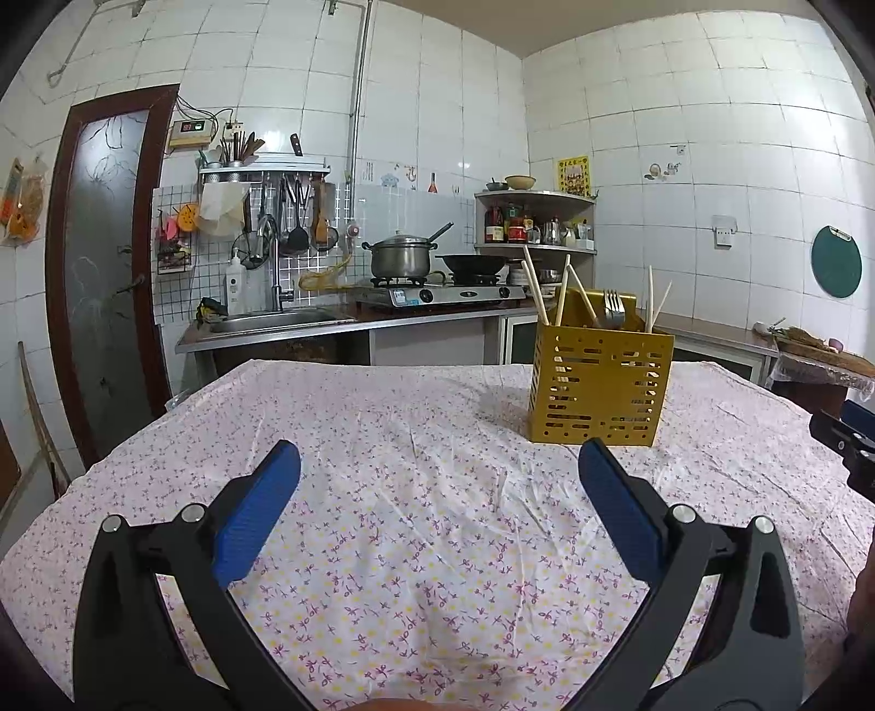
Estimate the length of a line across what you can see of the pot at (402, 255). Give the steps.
True size ~ 17.8 cm
Opposite edges: (407, 235), (416, 278)
Size in the image = sqrt((416 - 407)**2 + (278 - 235)**2) = 44 px
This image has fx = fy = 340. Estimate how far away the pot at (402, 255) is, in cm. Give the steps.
Depth = focal length * true size / size in the image = 340 * 17.8 / 44 = 137.5 cm
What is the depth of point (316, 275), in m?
1.44
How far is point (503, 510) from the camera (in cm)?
24.5
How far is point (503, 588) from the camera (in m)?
0.17
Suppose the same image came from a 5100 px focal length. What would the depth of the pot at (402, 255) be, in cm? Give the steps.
Depth = focal length * true size / size in the image = 5100 * 17.8 / 44 = 2063.2 cm
